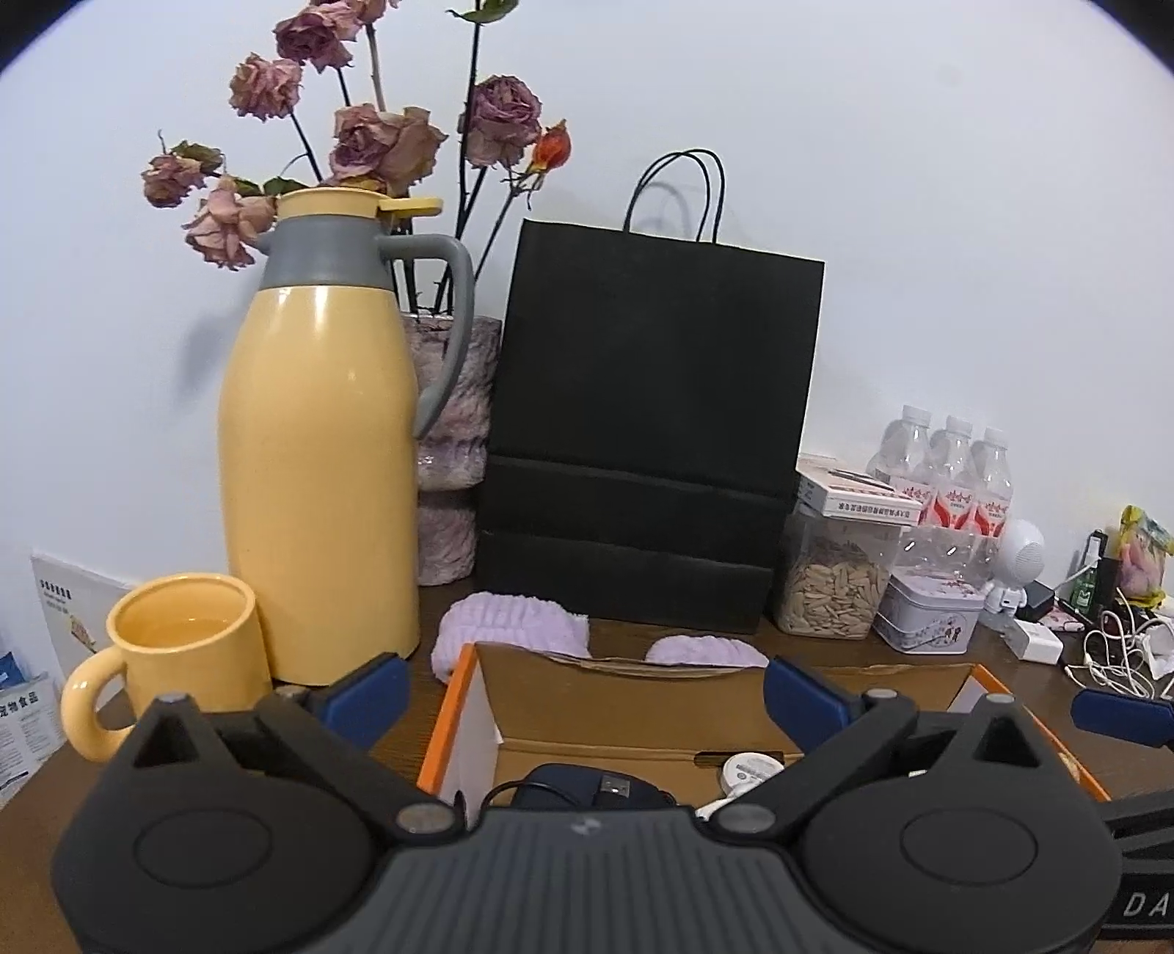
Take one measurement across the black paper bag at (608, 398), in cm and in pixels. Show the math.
True size ≈ 24.7 cm
Edges: (496, 381), (801, 427)
Apparent size = sqrt((801 - 496)^2 + (427 - 381)^2) = 308 px
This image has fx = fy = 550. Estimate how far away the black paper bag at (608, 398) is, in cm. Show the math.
Depth = focal length * true size / apparent size = 550 * 24.7 / 308 = 44.1 cm
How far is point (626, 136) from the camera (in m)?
0.437
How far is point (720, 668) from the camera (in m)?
0.278
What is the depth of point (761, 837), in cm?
5.6
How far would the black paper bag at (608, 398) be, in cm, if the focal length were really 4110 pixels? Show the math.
Depth = focal length * true size / apparent size = 4110 * 24.7 / 308 = 329.6 cm
